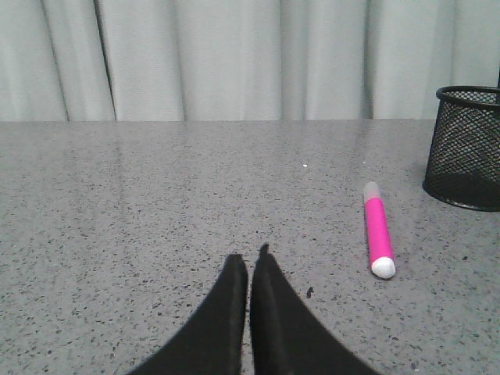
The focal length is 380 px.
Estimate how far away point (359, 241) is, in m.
0.299
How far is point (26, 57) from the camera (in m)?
0.559
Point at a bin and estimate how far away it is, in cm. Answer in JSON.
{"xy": [466, 149], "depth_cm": 33.8}
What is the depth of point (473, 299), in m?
0.240
